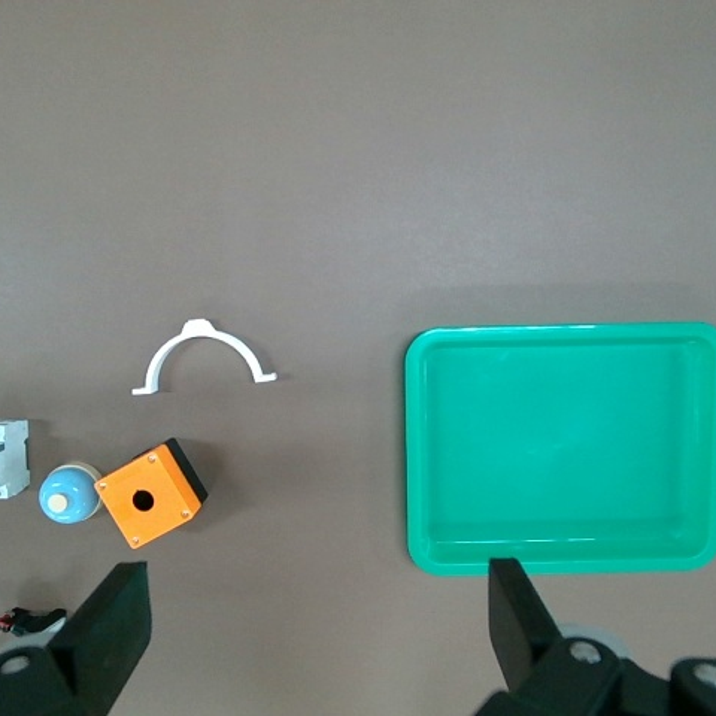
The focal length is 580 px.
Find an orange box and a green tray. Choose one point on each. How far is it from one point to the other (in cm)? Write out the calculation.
Orange box: pixel (145, 495), depth ≈ 57.6 cm
Green tray: pixel (564, 446), depth ≈ 62.1 cm
Offset across the image ≈ 43.8 cm
Depth offset = 62.1 − 57.6 = 4.5 cm
Total distance = √(offset across the image² + depth offset²) = √(43.8² + 4.5²) = 44.0 cm
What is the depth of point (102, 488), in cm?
56.9
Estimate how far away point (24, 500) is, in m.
0.636
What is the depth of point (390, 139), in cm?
59.1
